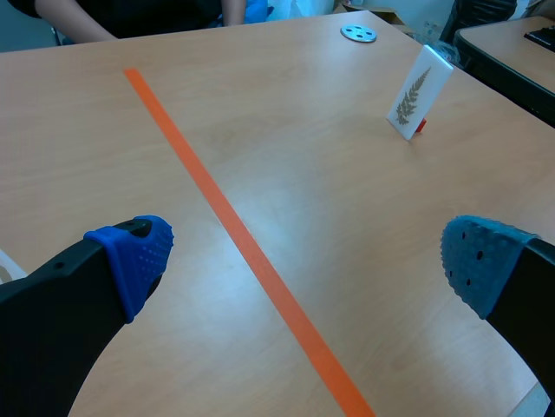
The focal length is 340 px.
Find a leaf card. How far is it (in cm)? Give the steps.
Location: (418, 95)
Edge pixels: (399, 131), (439, 55)
Apparent size = sqrt((439 - 399)^2 + (131 - 55)^2) = 86 px
Actual size: about 10.5 cm
Distance = focal length * actual size / apparent size = 340 * 10.5 / 86 = 41.5 cm
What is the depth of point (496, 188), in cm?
43.4
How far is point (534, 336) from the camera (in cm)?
8.0
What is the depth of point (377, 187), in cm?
40.5
